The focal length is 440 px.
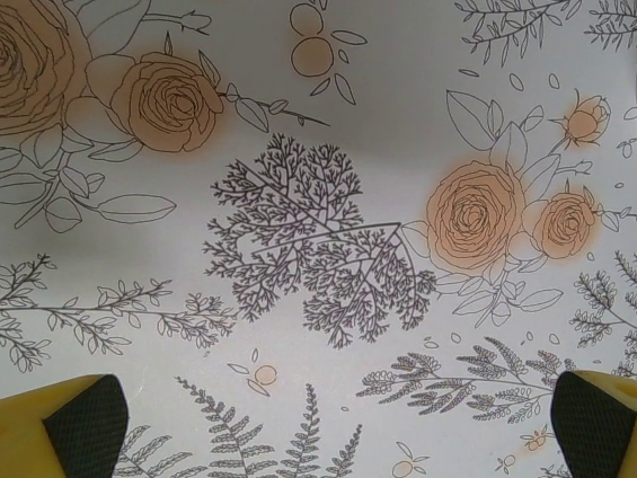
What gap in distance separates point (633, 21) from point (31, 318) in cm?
22.0

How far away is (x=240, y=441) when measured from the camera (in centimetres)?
15.2

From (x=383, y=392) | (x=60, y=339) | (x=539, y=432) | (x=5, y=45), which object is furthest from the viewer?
(x=539, y=432)

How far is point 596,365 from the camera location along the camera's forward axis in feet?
0.623

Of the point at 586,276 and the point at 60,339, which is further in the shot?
the point at 586,276

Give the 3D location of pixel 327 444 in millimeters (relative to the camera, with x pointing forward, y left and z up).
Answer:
(162, -3, -76)

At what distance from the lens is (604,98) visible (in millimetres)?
157

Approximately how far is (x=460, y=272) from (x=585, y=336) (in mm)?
73

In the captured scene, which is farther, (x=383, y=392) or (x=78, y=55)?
(x=383, y=392)

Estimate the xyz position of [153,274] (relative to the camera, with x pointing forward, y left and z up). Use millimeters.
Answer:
(131, 49, -10)

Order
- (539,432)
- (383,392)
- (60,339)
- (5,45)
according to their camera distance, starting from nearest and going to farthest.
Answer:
(5,45) < (60,339) < (383,392) < (539,432)

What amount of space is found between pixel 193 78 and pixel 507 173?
10.9cm

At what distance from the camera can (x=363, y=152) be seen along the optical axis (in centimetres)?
13.9

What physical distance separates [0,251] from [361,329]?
0.361 feet

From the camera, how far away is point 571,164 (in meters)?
0.160

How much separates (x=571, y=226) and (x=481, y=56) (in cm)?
7.5

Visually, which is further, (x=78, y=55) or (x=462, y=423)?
(x=462, y=423)

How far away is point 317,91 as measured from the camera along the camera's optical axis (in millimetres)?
130

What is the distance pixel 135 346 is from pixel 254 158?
6.8 centimetres

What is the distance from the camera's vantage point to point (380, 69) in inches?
5.26

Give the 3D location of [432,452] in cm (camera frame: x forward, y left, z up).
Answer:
(17.7, -4.6, -8.6)

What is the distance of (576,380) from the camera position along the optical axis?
0.279 feet

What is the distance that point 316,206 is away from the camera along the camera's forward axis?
0.139 metres
